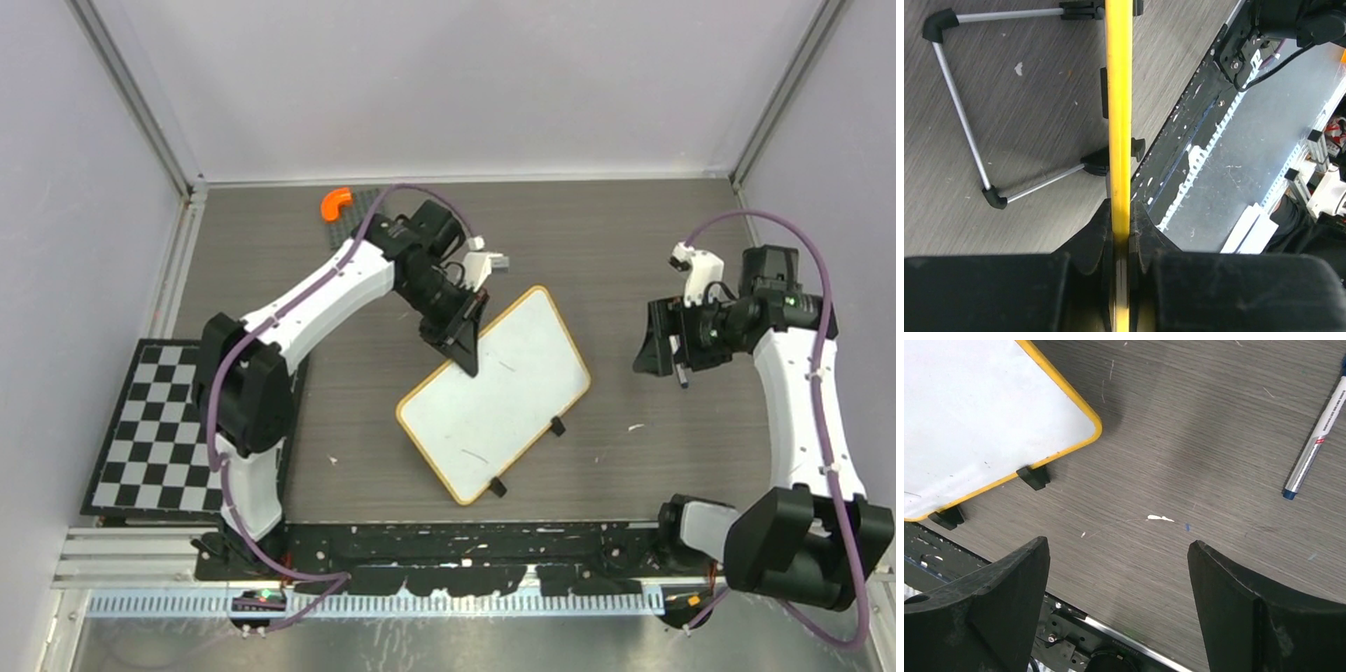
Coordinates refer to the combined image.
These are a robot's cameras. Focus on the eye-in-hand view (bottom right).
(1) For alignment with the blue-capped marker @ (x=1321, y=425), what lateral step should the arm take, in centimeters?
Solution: 15.9 centimeters to the right
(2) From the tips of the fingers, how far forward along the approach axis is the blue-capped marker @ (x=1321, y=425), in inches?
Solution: 4.6 inches
